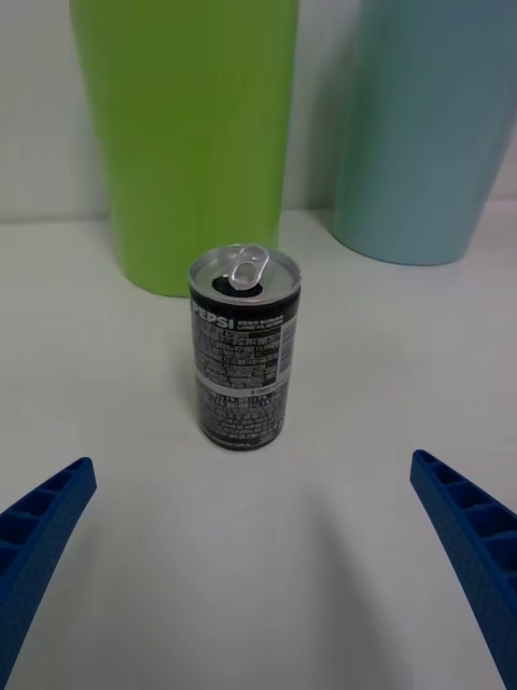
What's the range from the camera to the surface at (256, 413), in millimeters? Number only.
218
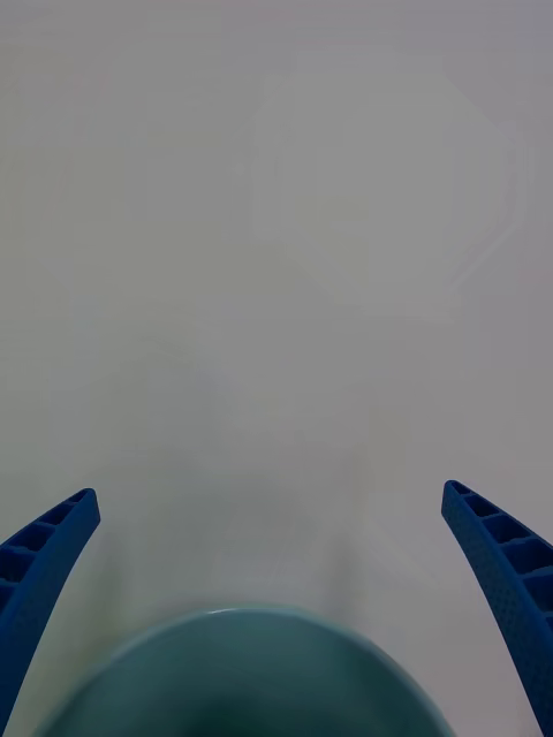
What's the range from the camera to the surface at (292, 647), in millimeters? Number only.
212
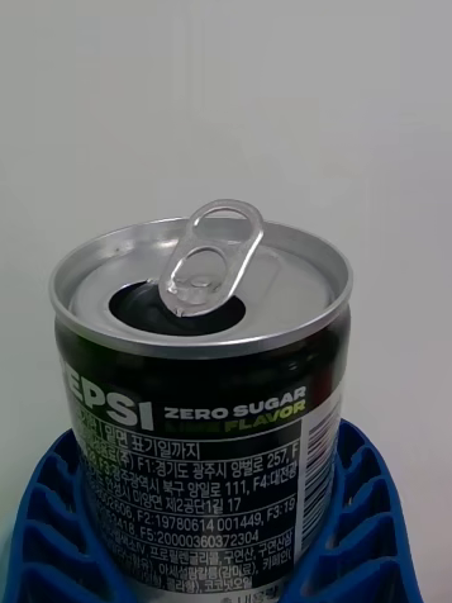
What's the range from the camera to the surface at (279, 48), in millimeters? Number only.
229
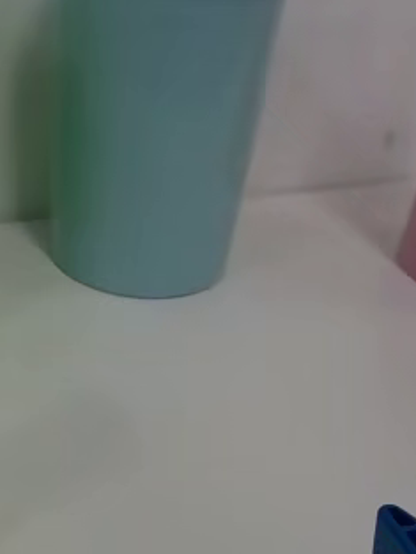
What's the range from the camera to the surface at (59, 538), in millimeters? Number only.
319
